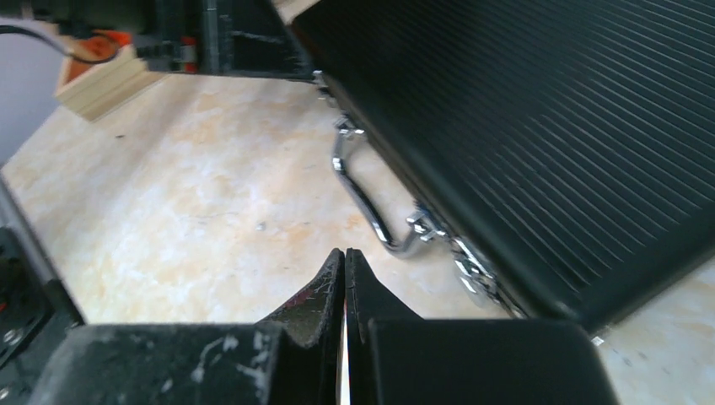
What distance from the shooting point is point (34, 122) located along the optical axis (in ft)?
1.950

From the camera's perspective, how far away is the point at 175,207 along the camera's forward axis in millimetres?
360

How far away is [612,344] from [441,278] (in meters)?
0.094

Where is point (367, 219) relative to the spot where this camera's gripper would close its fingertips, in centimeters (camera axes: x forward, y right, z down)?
(11.9, 1.1, -1.0)

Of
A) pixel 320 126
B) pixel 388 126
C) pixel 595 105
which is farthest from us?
pixel 320 126

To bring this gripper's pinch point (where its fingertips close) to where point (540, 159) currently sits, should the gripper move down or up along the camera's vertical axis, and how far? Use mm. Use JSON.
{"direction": "up", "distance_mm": 41}

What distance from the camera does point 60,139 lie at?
0.524 meters

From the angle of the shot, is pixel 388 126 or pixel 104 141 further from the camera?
pixel 104 141

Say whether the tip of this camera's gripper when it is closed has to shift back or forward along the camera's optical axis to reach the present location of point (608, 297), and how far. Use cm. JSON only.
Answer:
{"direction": "back", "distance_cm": 2.0}

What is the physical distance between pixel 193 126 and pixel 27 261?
0.242m

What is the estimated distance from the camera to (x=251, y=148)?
1.164ft

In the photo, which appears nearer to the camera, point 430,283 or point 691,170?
point 691,170

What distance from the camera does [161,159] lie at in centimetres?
40.6

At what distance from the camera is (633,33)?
178mm

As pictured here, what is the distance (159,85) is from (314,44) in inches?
12.57

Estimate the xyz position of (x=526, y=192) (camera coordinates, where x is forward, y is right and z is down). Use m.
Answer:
(0.158, 0.073, -0.005)

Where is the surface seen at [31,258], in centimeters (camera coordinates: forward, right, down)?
(41.0, -37.1, 6.1)

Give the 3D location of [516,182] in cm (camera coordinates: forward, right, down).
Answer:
(16.2, 7.1, -1.0)

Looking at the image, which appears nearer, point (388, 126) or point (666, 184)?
point (666, 184)

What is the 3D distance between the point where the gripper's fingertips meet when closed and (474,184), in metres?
0.068

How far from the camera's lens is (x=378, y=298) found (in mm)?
91

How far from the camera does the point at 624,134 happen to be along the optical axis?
0.511 ft

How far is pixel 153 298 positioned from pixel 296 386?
1.071 ft

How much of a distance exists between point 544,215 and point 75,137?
60.3 centimetres

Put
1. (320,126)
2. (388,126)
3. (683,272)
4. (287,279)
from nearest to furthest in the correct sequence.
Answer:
(683,272)
(388,126)
(287,279)
(320,126)

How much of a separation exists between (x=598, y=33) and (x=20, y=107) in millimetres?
773

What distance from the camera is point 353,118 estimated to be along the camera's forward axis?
262mm
